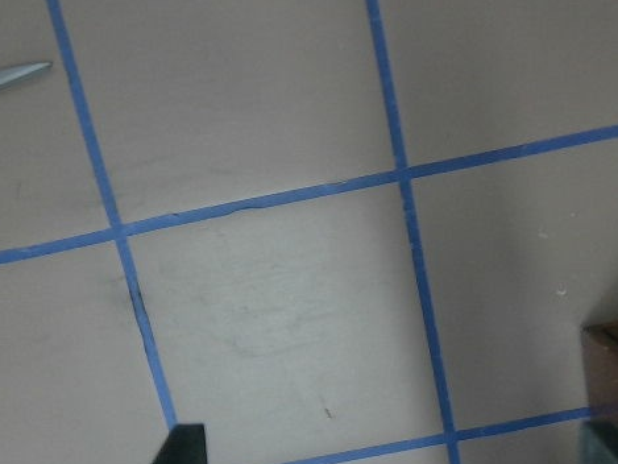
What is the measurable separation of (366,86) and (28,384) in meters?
0.385

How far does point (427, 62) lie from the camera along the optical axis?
19.11 inches

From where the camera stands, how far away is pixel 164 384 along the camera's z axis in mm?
530

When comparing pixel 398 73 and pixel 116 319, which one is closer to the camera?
pixel 398 73

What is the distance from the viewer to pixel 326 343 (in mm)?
516

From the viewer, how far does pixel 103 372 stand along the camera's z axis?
533 millimetres

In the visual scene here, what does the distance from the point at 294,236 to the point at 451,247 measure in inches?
5.14

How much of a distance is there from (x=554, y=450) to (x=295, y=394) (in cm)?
23.1

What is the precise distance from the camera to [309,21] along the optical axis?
0.489 m

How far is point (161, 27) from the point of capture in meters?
0.499

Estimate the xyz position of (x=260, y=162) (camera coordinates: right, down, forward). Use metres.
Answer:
(-0.039, -0.056, 0.504)

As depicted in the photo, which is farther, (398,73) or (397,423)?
(397,423)

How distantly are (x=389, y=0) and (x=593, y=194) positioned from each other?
226 mm

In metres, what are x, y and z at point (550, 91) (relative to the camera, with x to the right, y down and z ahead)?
(0.192, -0.112, 0.481)

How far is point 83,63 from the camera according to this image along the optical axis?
0.505m

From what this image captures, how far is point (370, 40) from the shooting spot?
487 millimetres

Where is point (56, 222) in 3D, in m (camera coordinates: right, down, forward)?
(-0.210, -0.008, 0.522)

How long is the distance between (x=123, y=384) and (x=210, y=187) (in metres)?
0.188

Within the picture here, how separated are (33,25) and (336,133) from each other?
0.840 ft

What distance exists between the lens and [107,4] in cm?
50.0

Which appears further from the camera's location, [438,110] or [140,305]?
[140,305]
